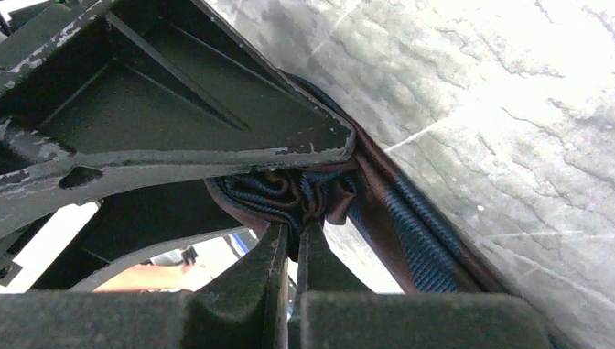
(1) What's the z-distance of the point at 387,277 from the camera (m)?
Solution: Roughly 0.176 m
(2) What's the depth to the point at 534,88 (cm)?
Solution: Roughly 7.8 cm
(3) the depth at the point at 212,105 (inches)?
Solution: Roughly 4.6 in
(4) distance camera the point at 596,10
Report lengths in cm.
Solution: Roughly 6.3 cm
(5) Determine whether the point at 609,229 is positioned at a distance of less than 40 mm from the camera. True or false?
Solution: False
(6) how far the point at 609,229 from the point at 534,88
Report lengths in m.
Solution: Roughly 0.033 m
